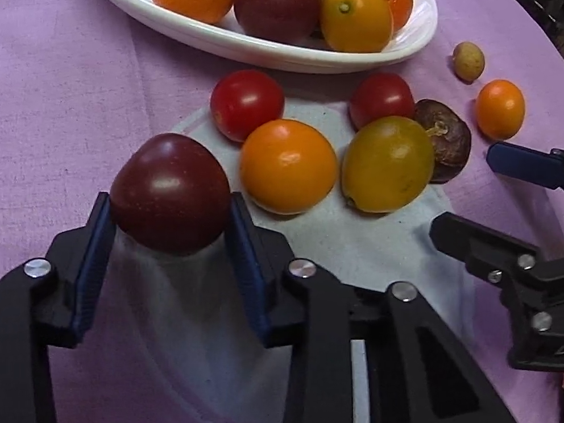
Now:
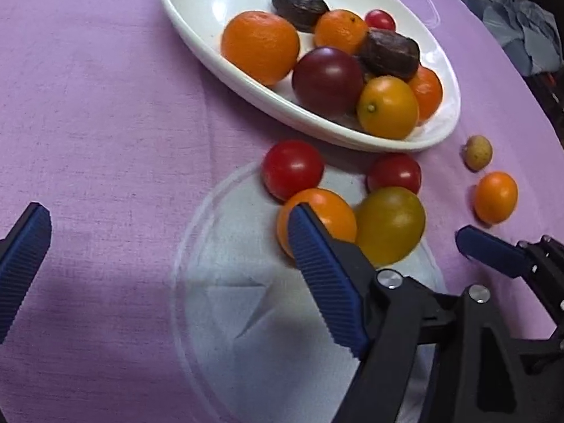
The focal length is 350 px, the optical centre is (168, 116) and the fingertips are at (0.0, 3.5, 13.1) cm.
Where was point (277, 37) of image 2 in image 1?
out of view
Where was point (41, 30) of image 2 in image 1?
out of view
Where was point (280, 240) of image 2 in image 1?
[244, 189]
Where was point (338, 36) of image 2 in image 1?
out of view
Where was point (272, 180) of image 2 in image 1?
[224, 121]
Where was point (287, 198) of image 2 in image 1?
[244, 138]
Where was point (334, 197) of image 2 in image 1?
[302, 127]
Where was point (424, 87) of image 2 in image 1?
out of view
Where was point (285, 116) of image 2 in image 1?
[231, 50]
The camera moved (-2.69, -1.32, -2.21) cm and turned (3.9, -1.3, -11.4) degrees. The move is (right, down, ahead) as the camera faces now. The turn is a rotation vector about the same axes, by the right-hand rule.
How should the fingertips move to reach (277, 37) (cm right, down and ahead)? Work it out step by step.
In image 1: out of view, so can't triangulate
Estimated depth ≈ 17.9 cm
Right of the camera ≈ 5.9 cm
Down from the camera ≈ -4.3 cm
Offset = (right, down, depth) - fingertips = (5.9, -4.3, 17.9) - (0.0, 3.5, 13.1) = (5.9, -7.8, 4.8) cm
Between the fingers? no
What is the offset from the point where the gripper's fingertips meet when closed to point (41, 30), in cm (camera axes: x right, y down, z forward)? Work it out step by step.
In image 1: out of view, so can't triangulate
Estimated depth ≈ 22.0 cm
Right of the camera ≈ -8.5 cm
Down from the camera ≈ -5.8 cm
Offset = (right, down, depth) - fingertips = (-8.5, -5.8, 22.0) - (0.0, 3.5, 13.1) = (-8.5, -9.3, 8.9) cm
Between the fingers? no
